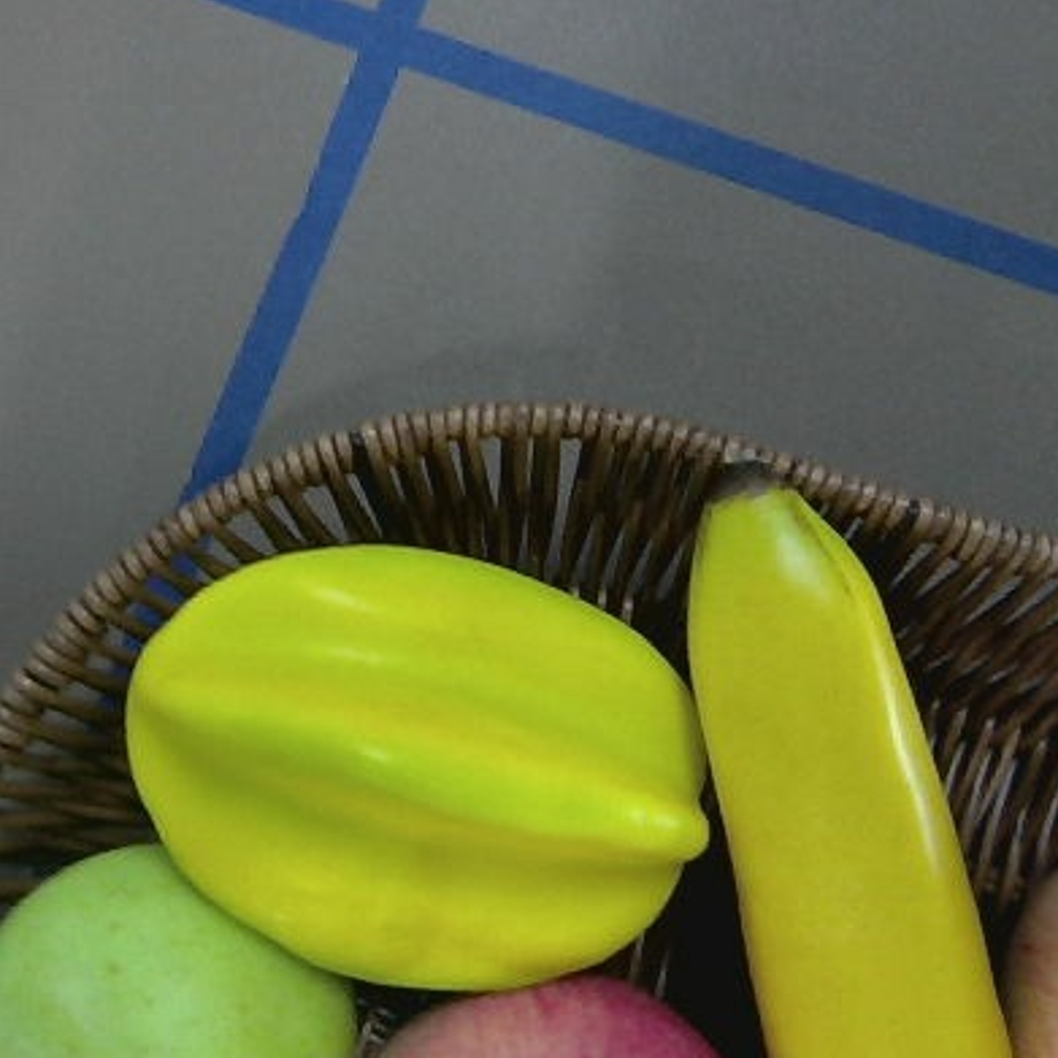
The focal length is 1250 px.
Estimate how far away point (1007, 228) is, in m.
0.278
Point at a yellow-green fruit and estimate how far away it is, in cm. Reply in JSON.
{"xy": [420, 761], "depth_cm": 20.0}
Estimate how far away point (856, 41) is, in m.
0.282
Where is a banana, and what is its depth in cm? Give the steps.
Position in the image: (867, 948)
Edges: (717, 797), (930, 747)
Span in the image = √((930 - 717)² + (797 - 747)²) = 219 px
True span ≈ 3.7 cm
Depth = focal length · true span / span in the image = 1250 · 3.7 / 219 = 21.1 cm
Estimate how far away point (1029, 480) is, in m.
0.274
